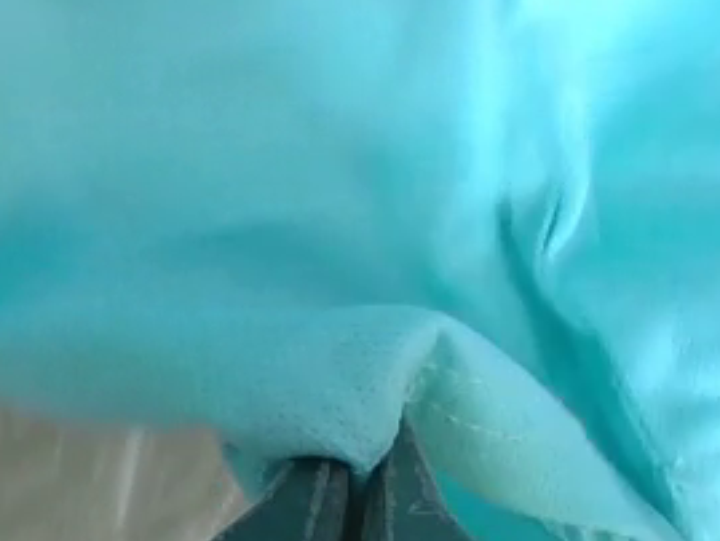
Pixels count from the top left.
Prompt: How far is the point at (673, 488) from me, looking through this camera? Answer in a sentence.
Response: Measured from the camera, the point at (673, 488) is 18 centimeters away.

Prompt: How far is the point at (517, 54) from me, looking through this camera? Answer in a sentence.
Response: Measured from the camera, the point at (517, 54) is 22 centimeters away.

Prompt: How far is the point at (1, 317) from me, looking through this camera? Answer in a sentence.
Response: Measured from the camera, the point at (1, 317) is 17 centimeters away.

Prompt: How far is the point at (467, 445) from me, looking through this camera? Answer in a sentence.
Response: Measured from the camera, the point at (467, 445) is 15 centimeters away.

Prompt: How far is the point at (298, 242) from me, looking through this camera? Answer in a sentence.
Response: Measured from the camera, the point at (298, 242) is 20 centimeters away.

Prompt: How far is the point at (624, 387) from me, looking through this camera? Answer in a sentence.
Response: Measured from the camera, the point at (624, 387) is 19 centimeters away.

